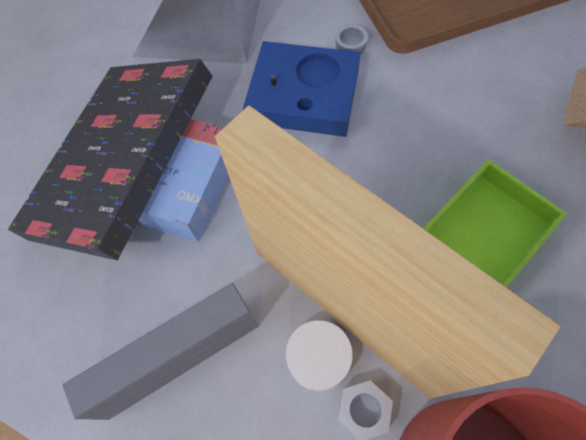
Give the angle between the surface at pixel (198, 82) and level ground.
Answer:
69 deg
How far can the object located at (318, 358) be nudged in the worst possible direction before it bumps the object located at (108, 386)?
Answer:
26 mm
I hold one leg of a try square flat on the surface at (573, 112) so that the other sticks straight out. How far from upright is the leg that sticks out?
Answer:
90 deg
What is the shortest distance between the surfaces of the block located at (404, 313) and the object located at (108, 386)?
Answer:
34 mm
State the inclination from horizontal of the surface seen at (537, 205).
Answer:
90 deg
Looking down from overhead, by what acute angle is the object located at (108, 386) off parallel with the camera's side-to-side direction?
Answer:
32 deg
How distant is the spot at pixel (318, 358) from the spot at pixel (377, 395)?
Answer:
44 mm
